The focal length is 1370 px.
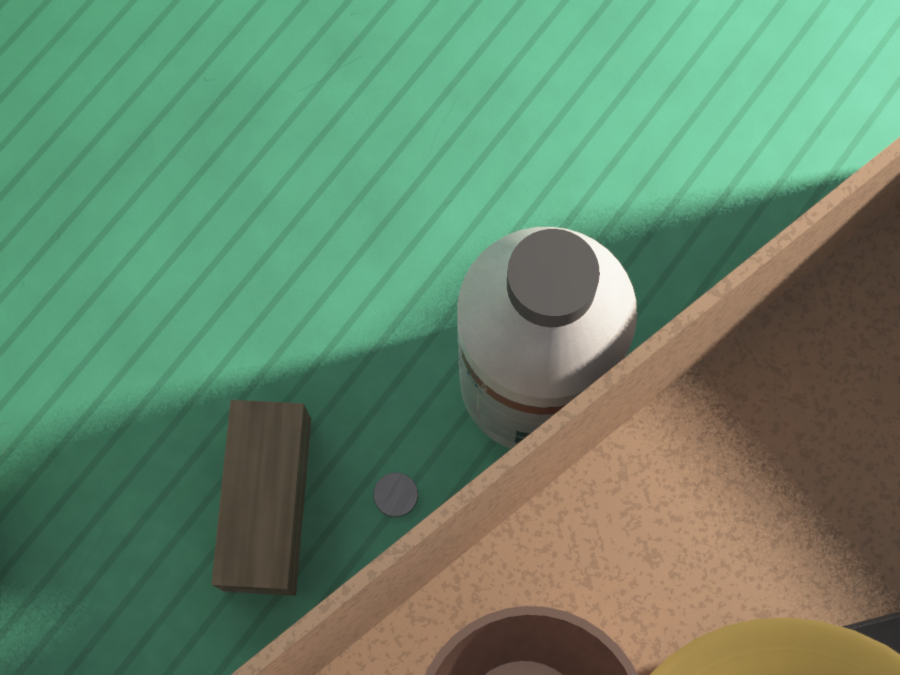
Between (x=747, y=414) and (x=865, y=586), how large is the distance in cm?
8.3

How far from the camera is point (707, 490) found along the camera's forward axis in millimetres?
561

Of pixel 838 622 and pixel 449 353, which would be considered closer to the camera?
pixel 838 622

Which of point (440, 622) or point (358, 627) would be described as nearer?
point (358, 627)

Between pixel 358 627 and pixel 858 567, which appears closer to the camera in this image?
pixel 358 627

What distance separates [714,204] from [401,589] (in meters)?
0.22

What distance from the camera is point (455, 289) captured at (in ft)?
1.94

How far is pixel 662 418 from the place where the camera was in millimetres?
570

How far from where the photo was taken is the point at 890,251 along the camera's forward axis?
588 millimetres

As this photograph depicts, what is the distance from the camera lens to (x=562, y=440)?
0.48m

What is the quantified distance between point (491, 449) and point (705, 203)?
144 millimetres

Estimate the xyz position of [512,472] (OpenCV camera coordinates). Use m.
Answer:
(0.021, 0.045, 0.456)

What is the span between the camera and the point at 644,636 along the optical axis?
54.5 cm

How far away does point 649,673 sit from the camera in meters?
0.54

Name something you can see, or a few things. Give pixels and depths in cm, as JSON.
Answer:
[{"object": "block", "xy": [262, 498], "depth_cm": 53.8}]

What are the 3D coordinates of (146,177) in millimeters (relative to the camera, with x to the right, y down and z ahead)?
(-135, -71, 607)

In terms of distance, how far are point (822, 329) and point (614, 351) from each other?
145 millimetres

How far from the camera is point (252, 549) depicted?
1.748 ft
